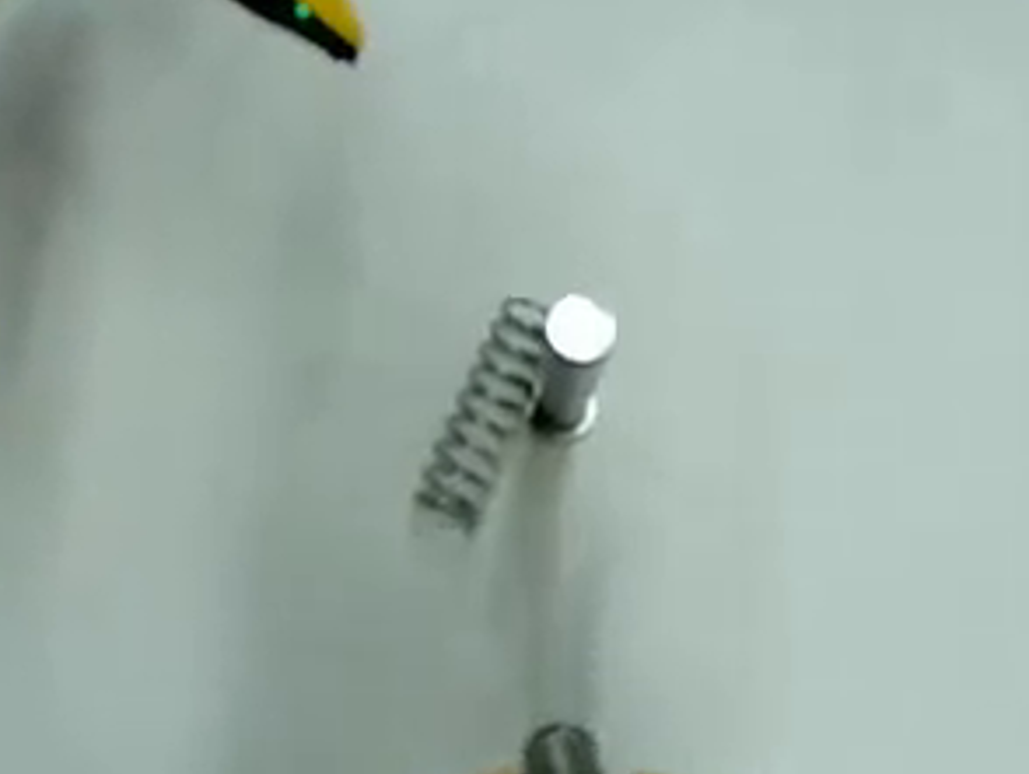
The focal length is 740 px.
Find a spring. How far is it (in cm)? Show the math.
Pixel: (502, 390)
Opposite edges: (441, 518), (538, 304)
Apparent size = sqrt((538 - 441)**2 + (518 - 304)**2) = 235 px
Real size ~ 5.6 cm
Depth = focal length * real size / apparent size = 740 * 5.6 / 235 = 17.6 cm
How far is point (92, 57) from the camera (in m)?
0.186
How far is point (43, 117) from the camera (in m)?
0.180
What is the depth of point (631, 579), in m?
0.168
